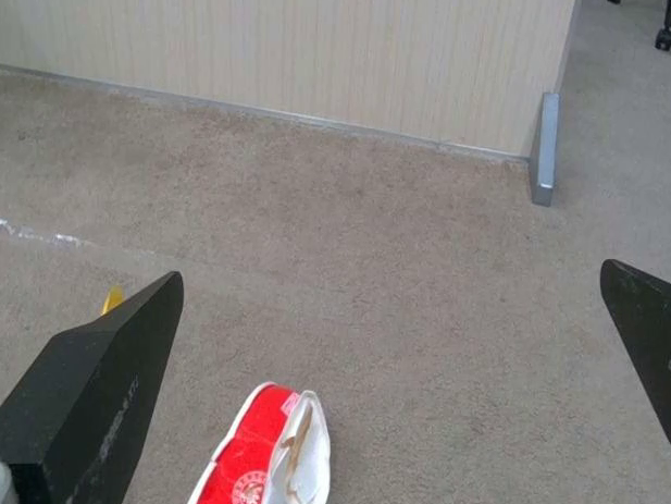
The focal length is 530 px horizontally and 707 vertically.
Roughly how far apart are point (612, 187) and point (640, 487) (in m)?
0.593

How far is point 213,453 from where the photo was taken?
20.85 inches

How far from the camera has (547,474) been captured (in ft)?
1.793

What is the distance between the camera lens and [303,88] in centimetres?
106.1

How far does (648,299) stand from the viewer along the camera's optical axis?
0.357 feet

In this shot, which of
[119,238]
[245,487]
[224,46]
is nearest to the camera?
[245,487]

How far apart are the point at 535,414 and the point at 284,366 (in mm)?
295

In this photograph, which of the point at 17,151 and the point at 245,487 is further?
the point at 17,151

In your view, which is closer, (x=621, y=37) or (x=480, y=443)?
(x=480, y=443)

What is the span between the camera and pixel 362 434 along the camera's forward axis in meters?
0.560

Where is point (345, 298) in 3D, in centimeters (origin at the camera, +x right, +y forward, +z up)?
(1.4, 71.5, -4.8)

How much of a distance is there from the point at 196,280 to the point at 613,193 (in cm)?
78.7

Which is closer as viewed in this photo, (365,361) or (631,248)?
(365,361)

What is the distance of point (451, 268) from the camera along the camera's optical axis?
78.5 centimetres

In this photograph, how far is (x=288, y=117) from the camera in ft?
3.563

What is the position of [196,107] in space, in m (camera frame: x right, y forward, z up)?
(-0.277, 1.080, 0.216)

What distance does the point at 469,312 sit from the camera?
2.357 ft

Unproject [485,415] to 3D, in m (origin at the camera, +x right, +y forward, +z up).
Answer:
(0.172, 0.596, -0.140)

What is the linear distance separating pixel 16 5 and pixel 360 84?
26.70 inches

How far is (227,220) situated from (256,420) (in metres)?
0.338

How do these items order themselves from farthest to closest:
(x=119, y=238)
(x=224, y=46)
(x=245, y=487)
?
1. (x=224, y=46)
2. (x=119, y=238)
3. (x=245, y=487)

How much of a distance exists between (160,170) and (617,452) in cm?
74.0

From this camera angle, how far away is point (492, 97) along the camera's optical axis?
1.022 metres
